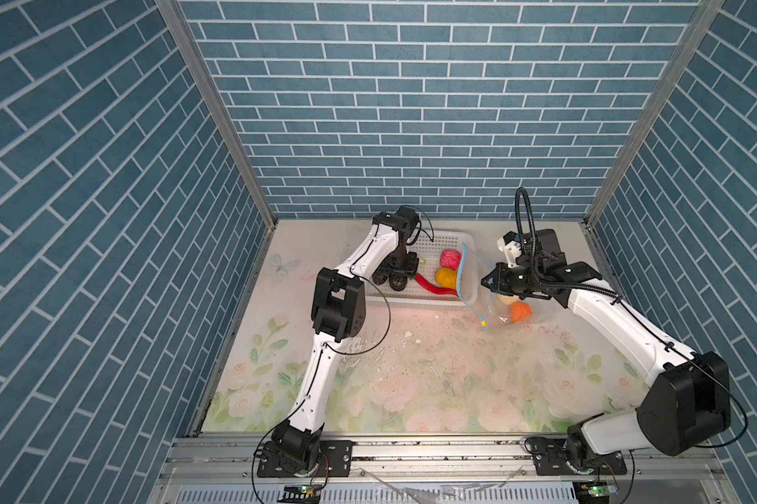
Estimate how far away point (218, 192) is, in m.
0.952
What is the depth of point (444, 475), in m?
0.743
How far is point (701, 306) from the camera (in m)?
0.786
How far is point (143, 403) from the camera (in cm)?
68.1
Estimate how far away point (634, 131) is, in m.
0.993
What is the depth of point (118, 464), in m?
0.631
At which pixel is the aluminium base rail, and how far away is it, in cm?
(202, 477), 73.6 cm
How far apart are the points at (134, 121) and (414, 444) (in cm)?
90.8
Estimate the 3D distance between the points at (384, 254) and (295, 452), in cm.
42.5
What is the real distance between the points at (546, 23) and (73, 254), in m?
1.035
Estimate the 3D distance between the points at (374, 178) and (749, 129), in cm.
92.9
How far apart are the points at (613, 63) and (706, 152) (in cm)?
31.4
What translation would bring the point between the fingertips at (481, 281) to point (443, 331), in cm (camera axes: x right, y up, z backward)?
-8.6, -15.4, -11.6
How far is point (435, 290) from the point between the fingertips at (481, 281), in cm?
21.2
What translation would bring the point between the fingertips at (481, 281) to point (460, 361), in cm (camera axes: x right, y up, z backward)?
-4.5, -22.1, -6.4
